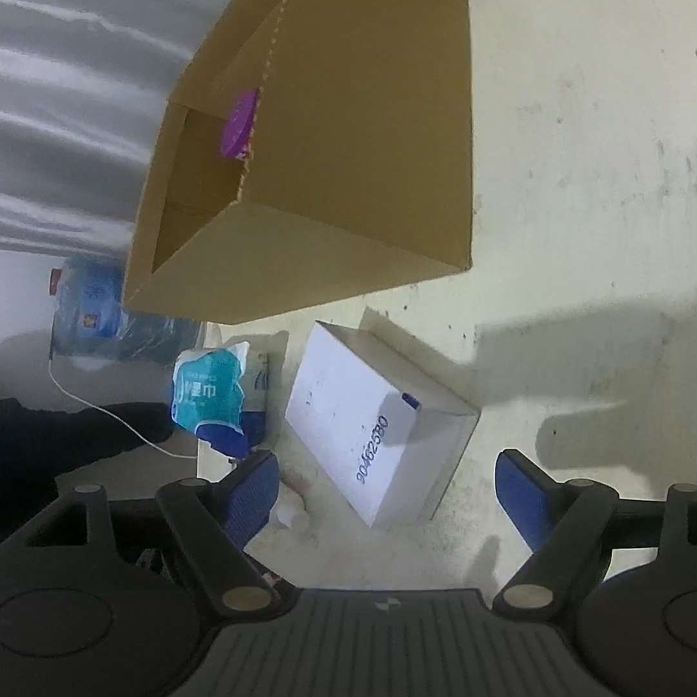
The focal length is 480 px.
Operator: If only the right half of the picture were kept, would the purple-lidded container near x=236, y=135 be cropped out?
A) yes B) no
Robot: A
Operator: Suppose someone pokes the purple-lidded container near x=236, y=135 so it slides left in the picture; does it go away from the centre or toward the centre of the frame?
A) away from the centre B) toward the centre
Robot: A
